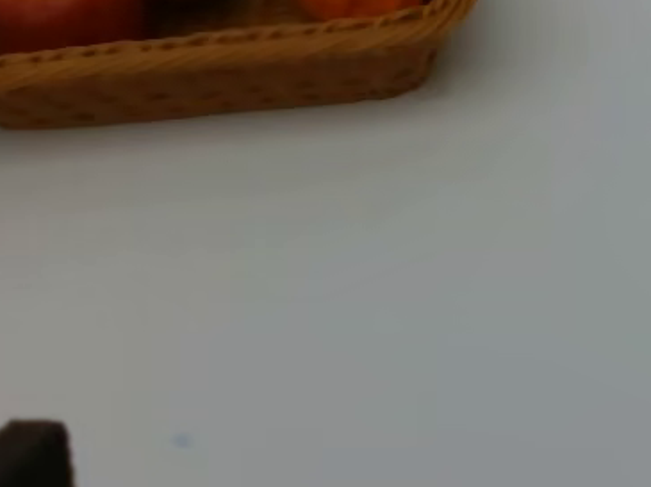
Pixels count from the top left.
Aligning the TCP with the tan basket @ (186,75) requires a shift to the left.
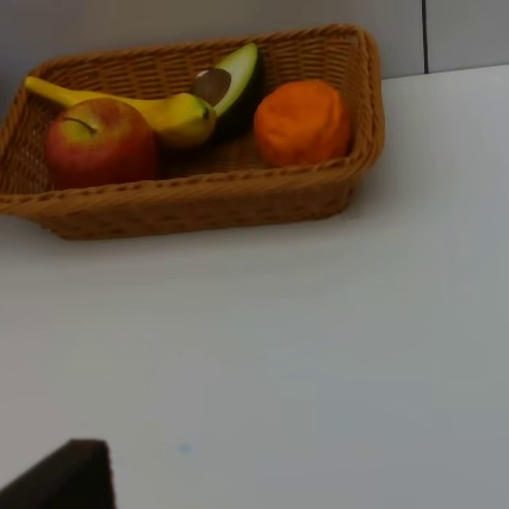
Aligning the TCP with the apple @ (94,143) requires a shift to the left.
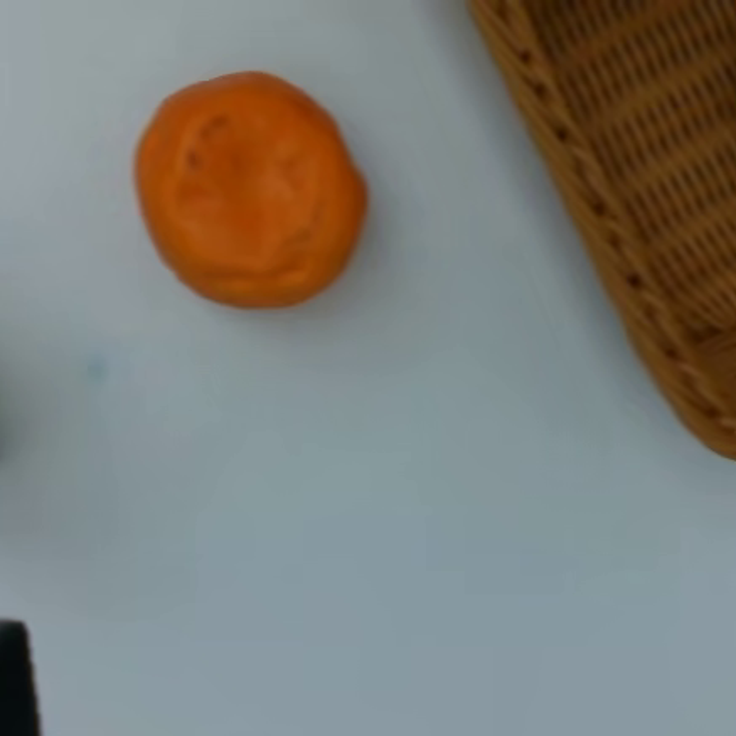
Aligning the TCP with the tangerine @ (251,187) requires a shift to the left.
